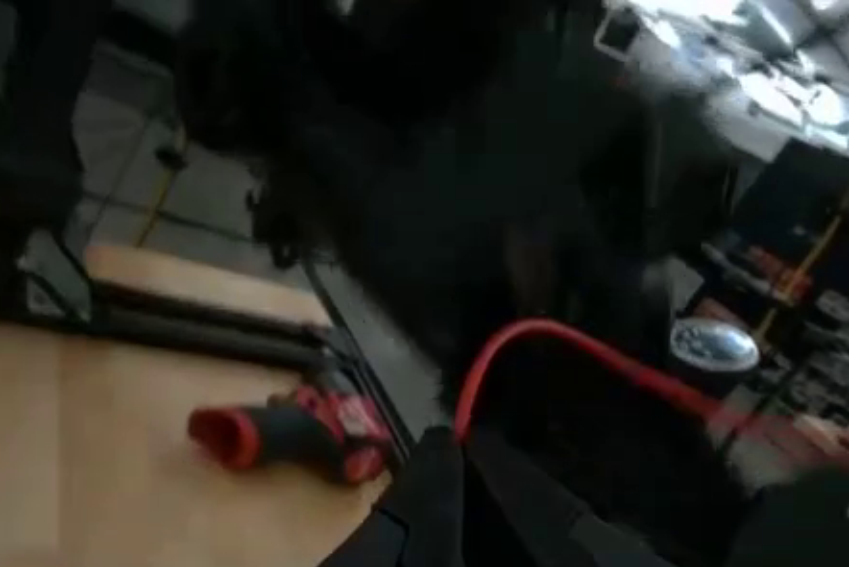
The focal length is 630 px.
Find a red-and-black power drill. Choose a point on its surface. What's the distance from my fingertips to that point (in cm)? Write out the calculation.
Where the fingertips would meet: pixel (460, 455), depth ~ 10.9 cm
Red-and-black power drill: pixel (319, 425), depth ~ 54.9 cm
Forward = object depth - fingertip depth = 54.9 - 10.9 = 44.0 cm
Right of the fingertips ~ -8.0 cm
Down from the fingertips ~ 4.9 cm
Total distance = sqrt(forward**2 + right**2 + down**2) = sqrt(44.0**2 + (-8.0)**2 + 4.9**2) = 45.0 cm
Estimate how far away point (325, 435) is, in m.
0.546
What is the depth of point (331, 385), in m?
0.607
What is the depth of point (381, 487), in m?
0.597
